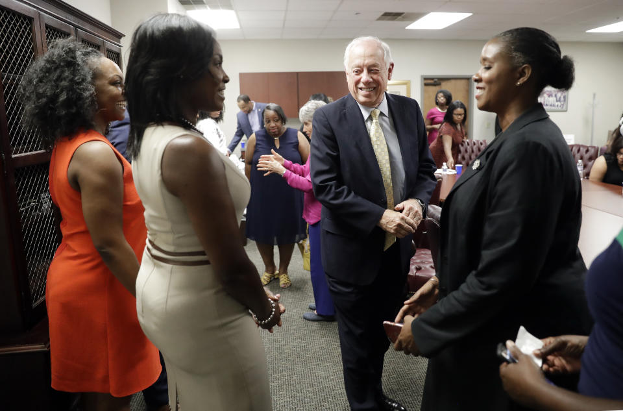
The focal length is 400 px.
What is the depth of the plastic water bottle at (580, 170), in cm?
440.2
